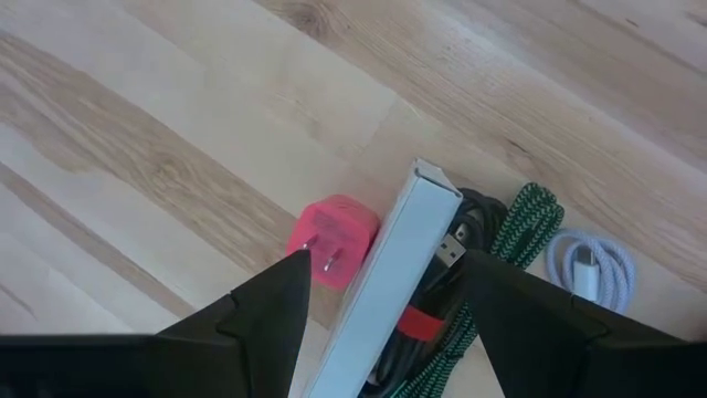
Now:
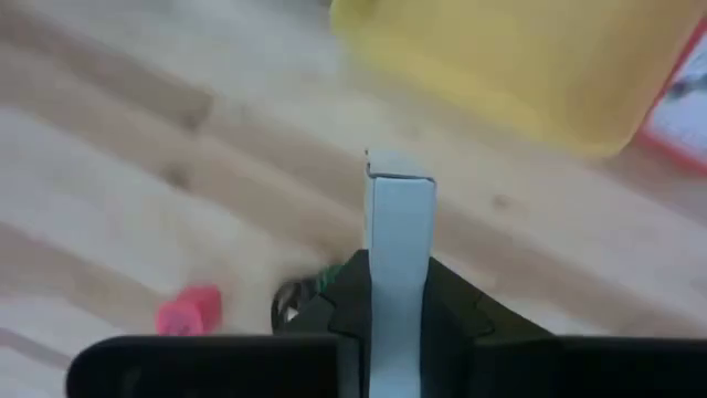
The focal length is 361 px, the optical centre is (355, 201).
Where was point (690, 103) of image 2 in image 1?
out of view
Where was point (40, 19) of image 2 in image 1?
out of view
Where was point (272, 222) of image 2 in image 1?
[447, 102]
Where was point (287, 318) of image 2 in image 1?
[453, 252]
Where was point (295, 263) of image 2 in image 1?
[471, 172]
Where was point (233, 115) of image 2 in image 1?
out of view
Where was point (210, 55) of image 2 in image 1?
out of view
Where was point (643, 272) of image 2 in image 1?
out of view
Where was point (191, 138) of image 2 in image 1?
out of view
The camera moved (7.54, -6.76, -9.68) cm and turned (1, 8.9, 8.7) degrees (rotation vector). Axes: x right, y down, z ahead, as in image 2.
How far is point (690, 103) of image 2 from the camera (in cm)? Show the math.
In image 1: out of view, so can't triangulate
Depth: about 22.6 cm
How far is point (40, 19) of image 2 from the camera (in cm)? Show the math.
In image 1: out of view, so can't triangulate
Depth: about 26.7 cm
